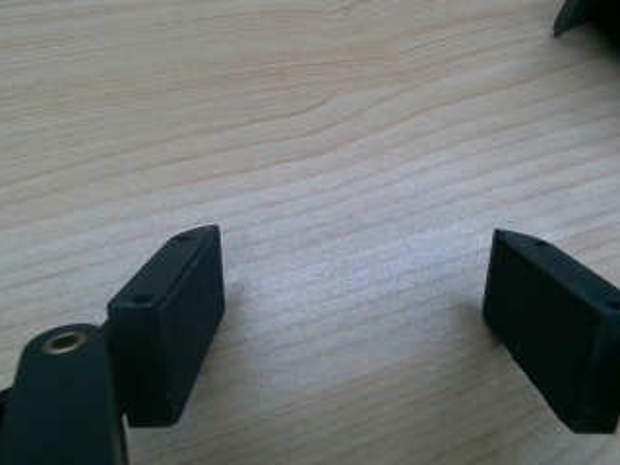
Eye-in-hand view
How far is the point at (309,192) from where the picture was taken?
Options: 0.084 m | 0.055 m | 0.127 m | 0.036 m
0.127 m
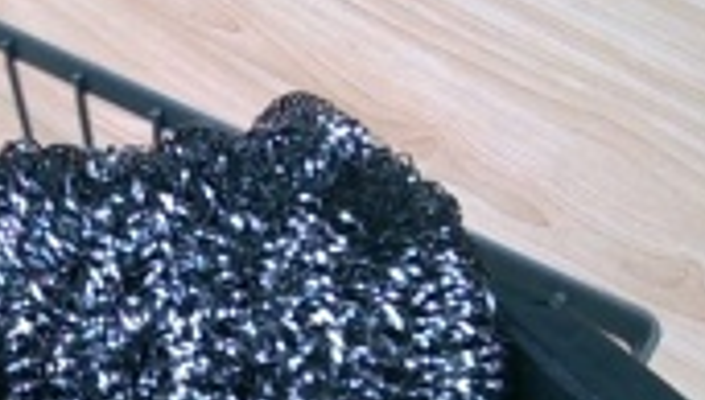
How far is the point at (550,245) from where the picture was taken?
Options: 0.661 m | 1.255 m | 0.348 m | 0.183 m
0.348 m
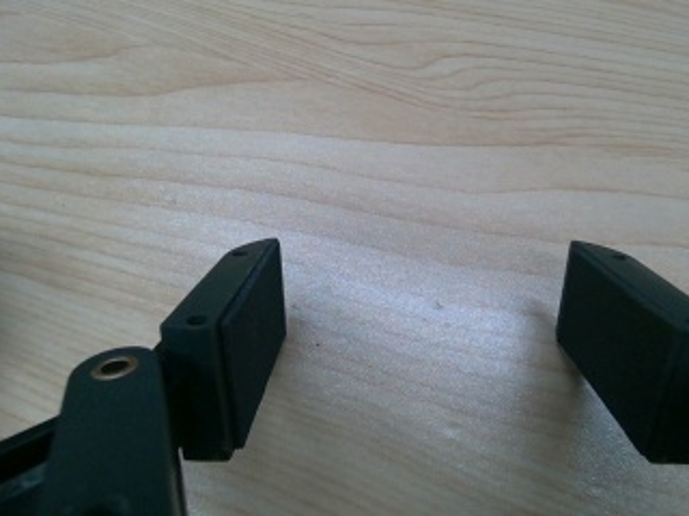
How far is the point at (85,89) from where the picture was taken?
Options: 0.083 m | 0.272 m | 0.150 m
0.150 m
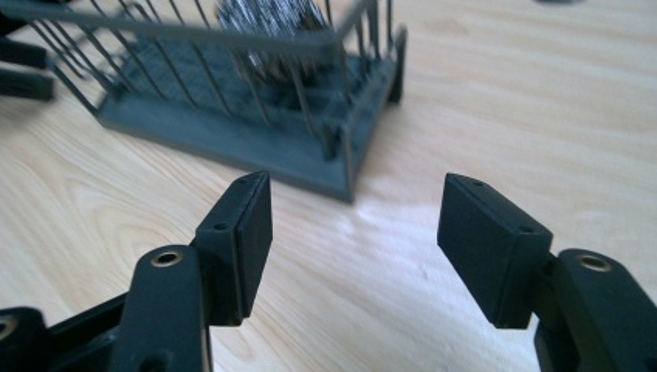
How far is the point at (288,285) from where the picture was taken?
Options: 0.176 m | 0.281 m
0.176 m
